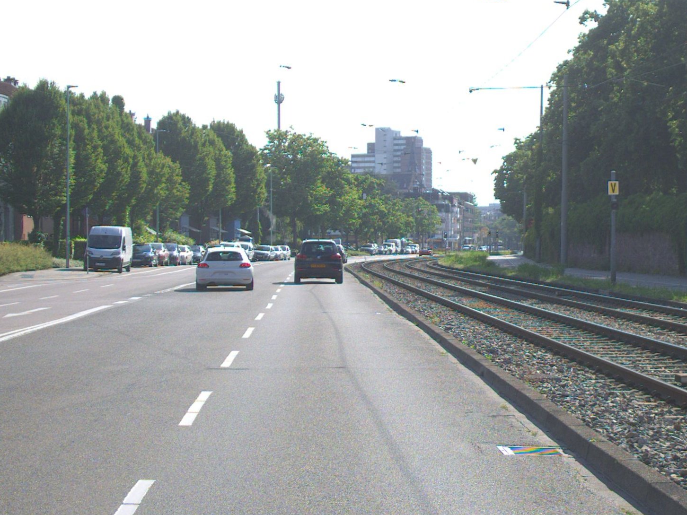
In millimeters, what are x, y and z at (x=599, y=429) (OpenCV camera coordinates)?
(1975, 1321, 12460)

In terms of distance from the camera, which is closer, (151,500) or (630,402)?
(151,500)

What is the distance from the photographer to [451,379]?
58.9 feet

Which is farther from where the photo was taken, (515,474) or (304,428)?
(304,428)

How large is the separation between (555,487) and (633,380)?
7880 millimetres

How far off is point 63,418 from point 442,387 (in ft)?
14.9

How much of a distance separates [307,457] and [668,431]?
10.0 feet

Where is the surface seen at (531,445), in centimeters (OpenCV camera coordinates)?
(143, 143, 1234)

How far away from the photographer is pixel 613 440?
38.4 ft

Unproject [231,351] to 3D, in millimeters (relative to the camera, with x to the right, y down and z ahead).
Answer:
(-1498, 1253, 21758)

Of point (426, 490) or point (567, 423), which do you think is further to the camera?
point (567, 423)

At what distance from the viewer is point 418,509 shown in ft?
30.4

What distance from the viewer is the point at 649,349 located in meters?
23.8

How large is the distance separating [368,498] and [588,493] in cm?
143

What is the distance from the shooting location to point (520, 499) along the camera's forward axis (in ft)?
32.0

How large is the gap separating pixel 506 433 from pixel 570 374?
211 inches

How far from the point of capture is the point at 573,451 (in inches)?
477

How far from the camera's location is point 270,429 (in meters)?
13.3

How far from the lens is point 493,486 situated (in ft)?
33.8

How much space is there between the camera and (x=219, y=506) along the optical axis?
9383mm

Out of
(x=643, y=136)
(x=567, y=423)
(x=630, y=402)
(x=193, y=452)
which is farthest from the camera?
(x=643, y=136)

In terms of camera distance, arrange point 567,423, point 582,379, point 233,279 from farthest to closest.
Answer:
point 233,279
point 582,379
point 567,423

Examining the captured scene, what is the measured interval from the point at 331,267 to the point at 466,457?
47.8 meters
